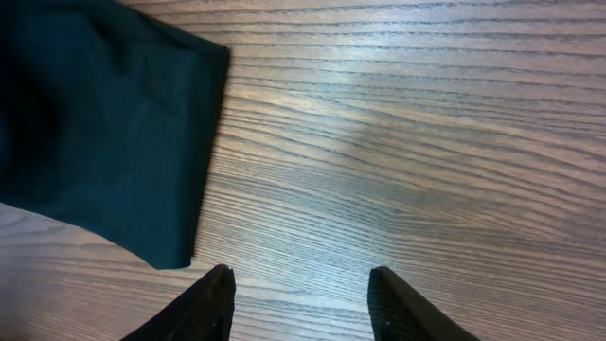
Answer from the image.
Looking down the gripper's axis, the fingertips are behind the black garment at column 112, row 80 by seven inches.
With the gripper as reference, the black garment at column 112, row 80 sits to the left.
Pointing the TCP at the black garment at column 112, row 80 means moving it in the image up.
